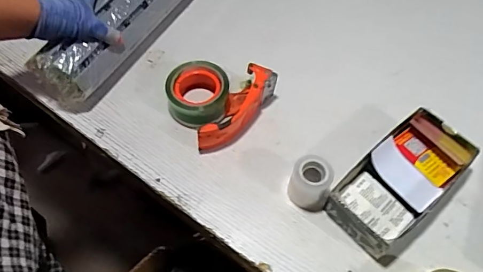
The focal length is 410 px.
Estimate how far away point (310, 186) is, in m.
0.541
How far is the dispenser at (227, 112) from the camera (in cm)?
64.5
